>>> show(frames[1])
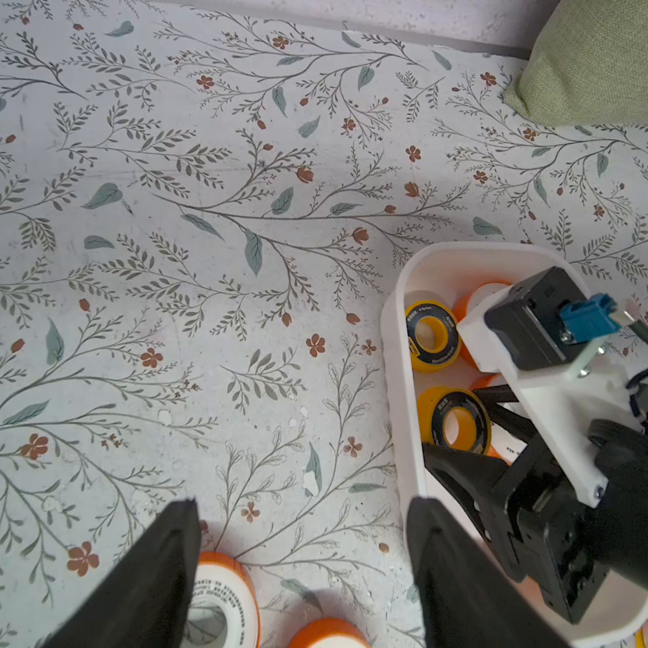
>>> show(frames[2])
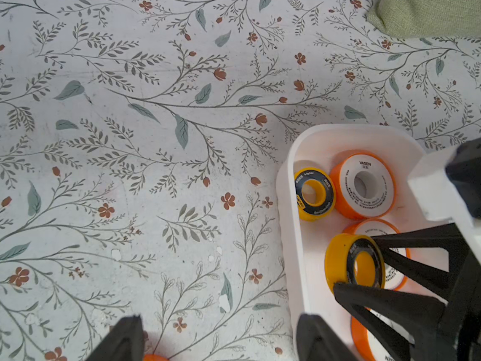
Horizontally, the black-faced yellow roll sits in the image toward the right.
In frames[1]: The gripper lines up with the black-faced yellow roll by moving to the right.
